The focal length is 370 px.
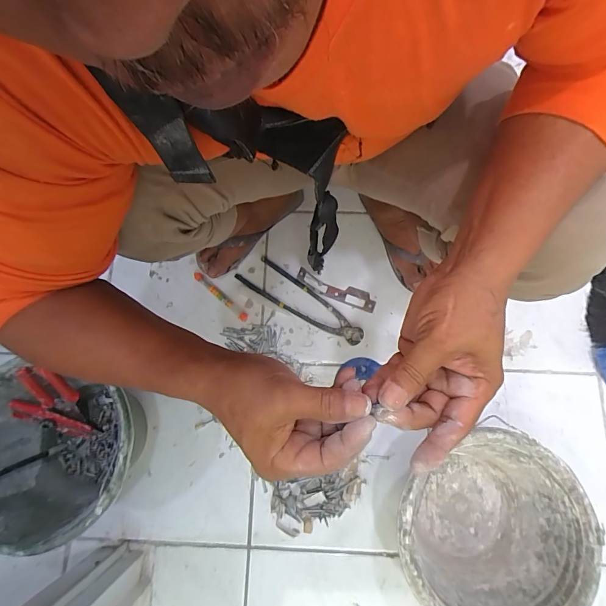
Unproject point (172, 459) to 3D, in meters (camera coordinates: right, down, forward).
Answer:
(-0.220, 0.264, 0.624)

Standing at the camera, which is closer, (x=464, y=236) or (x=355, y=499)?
(x=464, y=236)

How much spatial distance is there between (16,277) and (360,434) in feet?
0.988

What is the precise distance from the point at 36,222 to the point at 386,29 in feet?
0.871

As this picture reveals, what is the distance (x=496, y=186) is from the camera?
0.283 meters

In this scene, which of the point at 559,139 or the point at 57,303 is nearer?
the point at 559,139

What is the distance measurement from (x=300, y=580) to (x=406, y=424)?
0.489 meters

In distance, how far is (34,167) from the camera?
238 millimetres

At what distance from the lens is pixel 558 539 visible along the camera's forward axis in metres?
0.500

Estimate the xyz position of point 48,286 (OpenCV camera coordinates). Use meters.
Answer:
(-0.222, -0.015, 0.322)

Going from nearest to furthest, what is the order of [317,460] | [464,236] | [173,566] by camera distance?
[317,460], [464,236], [173,566]

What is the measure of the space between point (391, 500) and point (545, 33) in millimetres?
625

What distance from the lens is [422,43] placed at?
0.213 m

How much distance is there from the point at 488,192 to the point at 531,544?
533 millimetres

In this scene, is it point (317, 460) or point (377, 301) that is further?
point (377, 301)

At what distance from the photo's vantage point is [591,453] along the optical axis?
616 millimetres

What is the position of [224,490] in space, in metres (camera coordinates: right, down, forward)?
(-0.131, 0.313, 0.616)

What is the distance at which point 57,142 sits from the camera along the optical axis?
23.2 centimetres

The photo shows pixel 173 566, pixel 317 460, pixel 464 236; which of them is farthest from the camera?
pixel 173 566

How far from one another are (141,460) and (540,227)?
25.48 inches

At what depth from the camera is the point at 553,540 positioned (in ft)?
1.656

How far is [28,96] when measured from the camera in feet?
0.706

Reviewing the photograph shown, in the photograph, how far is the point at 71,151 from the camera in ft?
0.788
